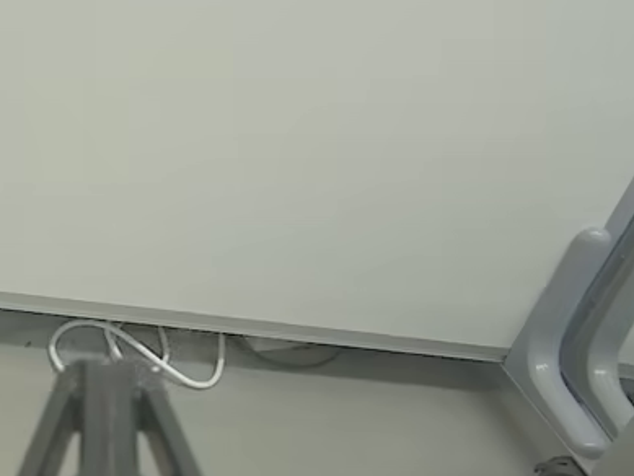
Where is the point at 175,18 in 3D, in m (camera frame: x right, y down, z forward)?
(-0.118, -0.183, 0.676)

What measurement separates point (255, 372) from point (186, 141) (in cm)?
30.2

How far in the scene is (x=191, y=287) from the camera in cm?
81.6

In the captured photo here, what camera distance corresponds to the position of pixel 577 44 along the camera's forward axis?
0.793m

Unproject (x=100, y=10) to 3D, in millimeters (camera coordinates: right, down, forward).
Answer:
(-177, -188, 655)

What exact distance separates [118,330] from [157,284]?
0.342ft

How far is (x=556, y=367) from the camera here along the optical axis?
951 millimetres

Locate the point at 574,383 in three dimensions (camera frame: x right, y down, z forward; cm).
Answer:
(28.9, 17.0, 98.5)

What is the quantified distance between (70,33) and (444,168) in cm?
37.5

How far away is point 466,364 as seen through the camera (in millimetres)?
1071

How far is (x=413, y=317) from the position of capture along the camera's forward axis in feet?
2.982

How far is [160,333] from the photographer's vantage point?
0.905 meters

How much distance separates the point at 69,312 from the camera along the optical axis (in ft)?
2.585

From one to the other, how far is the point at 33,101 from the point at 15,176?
0.243 feet

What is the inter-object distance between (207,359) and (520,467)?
1.177ft

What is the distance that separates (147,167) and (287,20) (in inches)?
6.88

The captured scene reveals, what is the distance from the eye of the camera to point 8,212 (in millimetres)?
719

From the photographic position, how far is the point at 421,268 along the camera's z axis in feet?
2.882
